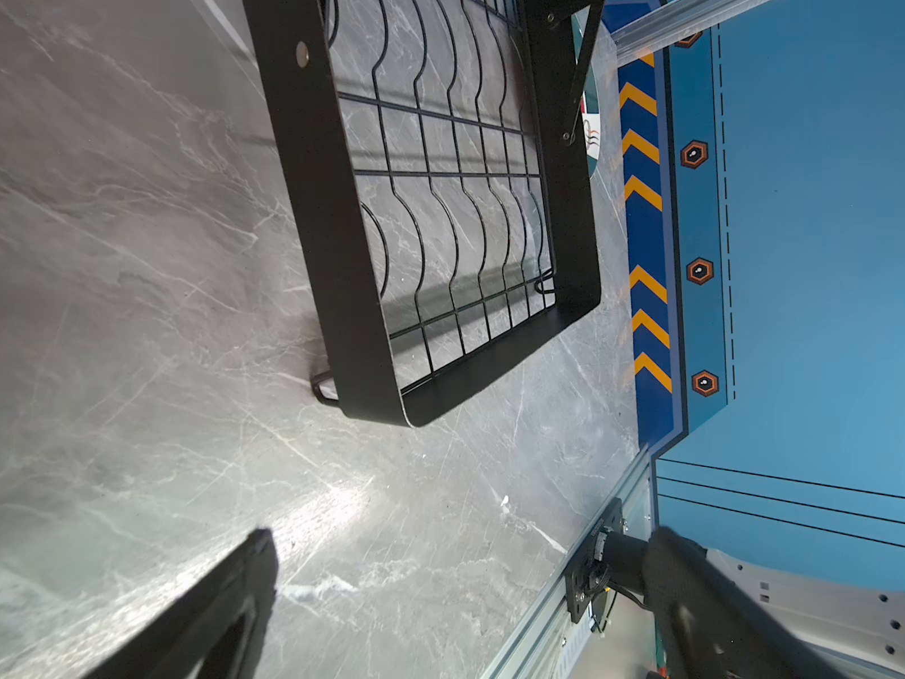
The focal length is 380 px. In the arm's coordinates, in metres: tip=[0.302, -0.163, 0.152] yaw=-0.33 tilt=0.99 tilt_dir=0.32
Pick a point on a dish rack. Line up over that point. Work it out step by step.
Dish rack: at (423, 97)
Going straight down, the gripper lands at: (232, 460)
Gap right in the image ≈ 0.116 m
Gap up in the image ≈ 0.226 m
Image right, in the arm's axes = (cos(yaw), sin(yaw)) = (cos(-0.33), sin(-0.33)) = (0.946, -0.324)
Image up, in the arm's axes = (-sin(yaw), cos(yaw)) = (0.324, 0.946)
Move = gap right × image right + gap up × image up = 0.116 × (0.946, -0.324) + 0.226 × (0.324, 0.946) = (0.183, 0.176) m
Goal = tip + move = (0.302, -0.163) + (0.183, 0.176) = (0.485, 0.013) m
Distance to move = √(0.183² + 0.176²) = 0.254 m
Lined up before moving (within 0.02 m)? 0.254 ≥ 0.02, so no
